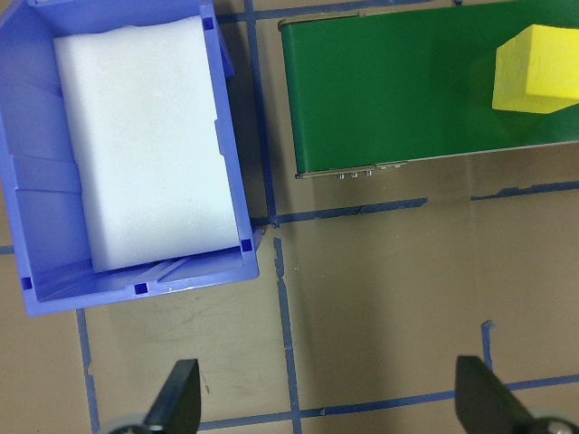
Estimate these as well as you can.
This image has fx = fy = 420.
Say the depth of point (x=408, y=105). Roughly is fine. approx. 43 cm
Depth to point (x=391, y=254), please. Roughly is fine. approx. 51 cm
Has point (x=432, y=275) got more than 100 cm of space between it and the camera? no
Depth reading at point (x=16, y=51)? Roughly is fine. approx. 39 cm
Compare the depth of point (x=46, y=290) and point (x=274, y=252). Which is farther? point (x=274, y=252)
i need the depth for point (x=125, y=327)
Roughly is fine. approx. 51 cm
